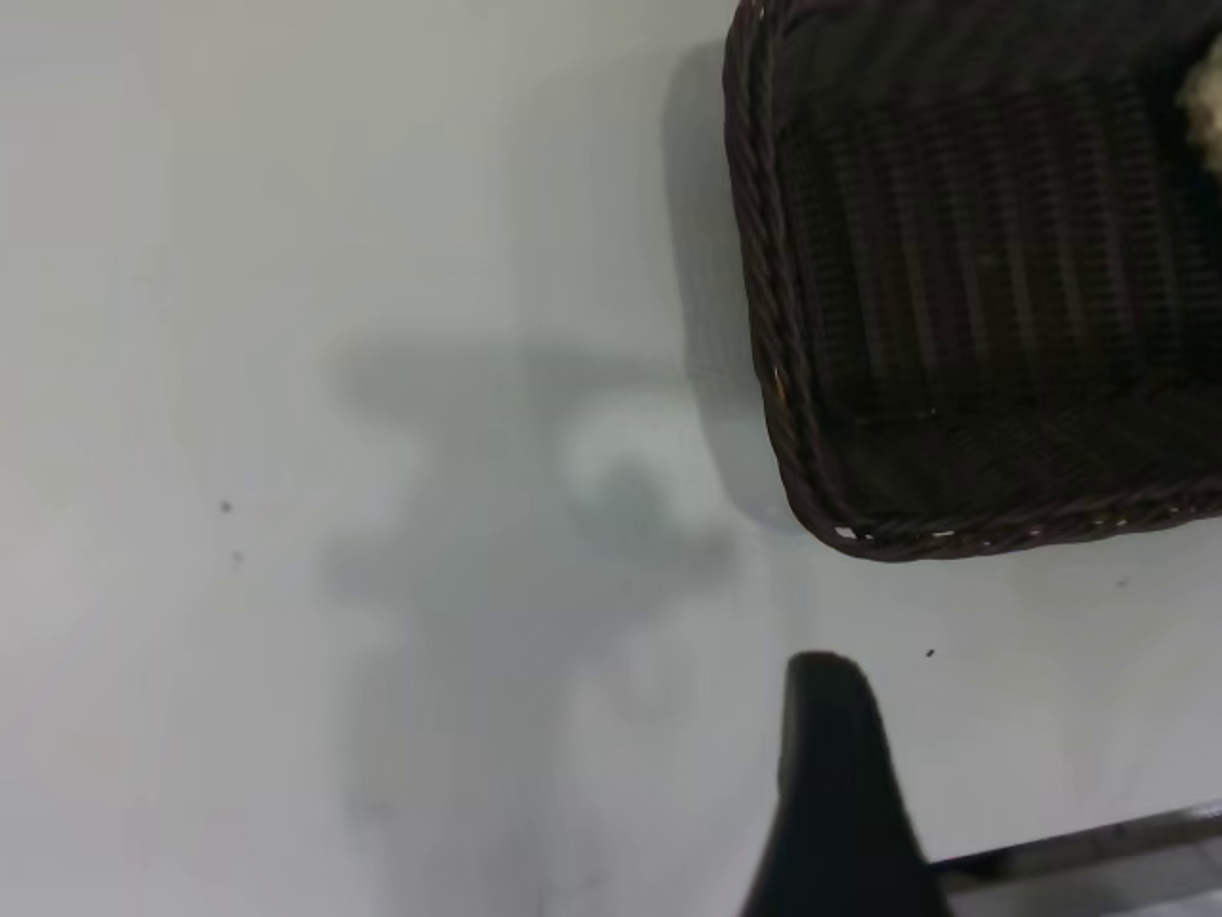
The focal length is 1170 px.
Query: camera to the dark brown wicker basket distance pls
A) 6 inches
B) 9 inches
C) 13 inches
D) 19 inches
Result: D) 19 inches
